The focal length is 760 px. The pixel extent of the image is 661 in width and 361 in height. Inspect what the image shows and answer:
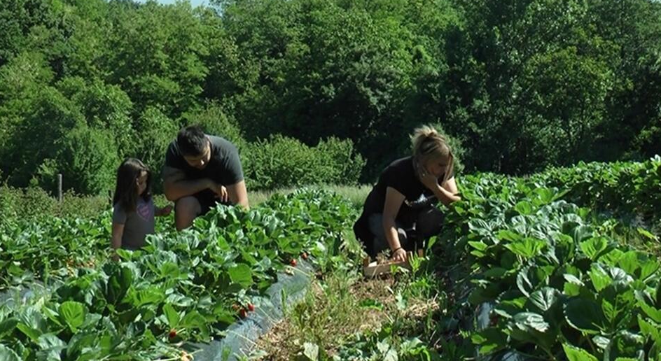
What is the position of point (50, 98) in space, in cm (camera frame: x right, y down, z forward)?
(-1434, -417, 3903)

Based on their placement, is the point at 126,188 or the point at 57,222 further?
the point at 57,222

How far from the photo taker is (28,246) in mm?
6145

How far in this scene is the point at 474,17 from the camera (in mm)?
35514

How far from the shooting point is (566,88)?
3282 cm

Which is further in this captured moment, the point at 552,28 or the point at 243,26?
the point at 243,26

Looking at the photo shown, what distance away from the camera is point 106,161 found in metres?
33.6

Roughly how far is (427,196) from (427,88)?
27983 mm

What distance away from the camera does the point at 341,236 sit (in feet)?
21.7

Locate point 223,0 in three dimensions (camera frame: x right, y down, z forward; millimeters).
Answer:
(-8449, -14269, 60343)

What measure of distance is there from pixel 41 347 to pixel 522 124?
1303 inches

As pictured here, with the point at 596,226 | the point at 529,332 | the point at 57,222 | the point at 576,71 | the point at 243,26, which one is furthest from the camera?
the point at 243,26

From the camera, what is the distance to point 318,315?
13.1 feet

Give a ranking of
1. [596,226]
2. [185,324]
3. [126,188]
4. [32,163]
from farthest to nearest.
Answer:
[32,163], [126,188], [596,226], [185,324]

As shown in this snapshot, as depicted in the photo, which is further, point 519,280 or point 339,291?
point 339,291

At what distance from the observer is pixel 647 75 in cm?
2965

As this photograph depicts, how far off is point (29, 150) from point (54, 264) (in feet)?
115

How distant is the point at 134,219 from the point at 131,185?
0.29 m

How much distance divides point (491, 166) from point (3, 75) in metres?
27.7

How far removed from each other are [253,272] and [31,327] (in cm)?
163

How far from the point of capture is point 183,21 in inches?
1870

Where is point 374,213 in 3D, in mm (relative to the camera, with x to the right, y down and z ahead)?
(349, 256, 5973)

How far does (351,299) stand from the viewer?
4293mm
